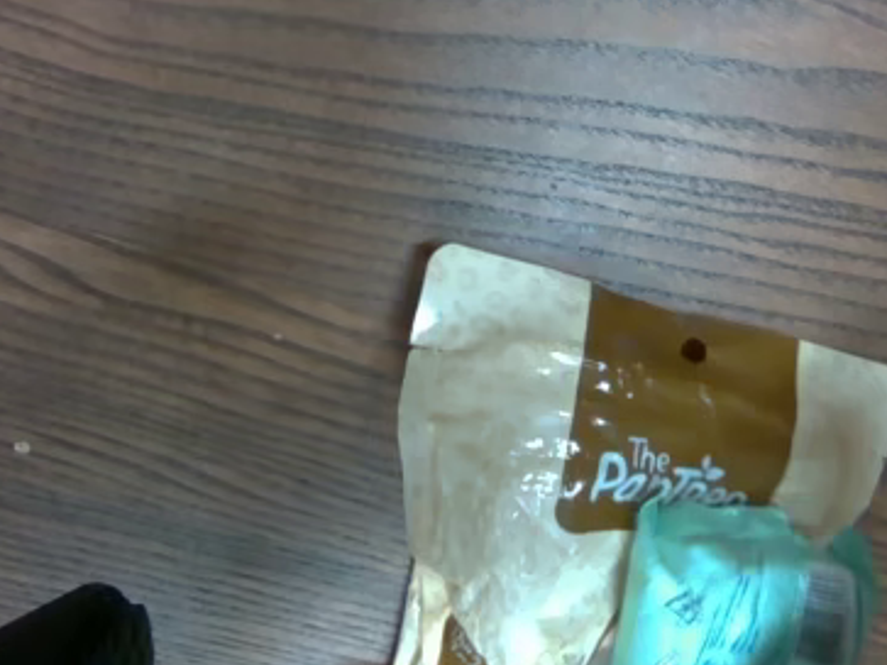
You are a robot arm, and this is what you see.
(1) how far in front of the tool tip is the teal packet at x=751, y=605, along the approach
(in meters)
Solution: 0.082 m
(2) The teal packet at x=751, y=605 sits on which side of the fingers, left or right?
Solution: Right
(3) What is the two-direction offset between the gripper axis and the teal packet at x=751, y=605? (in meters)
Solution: Right by 0.059 m, then down by 0.075 m
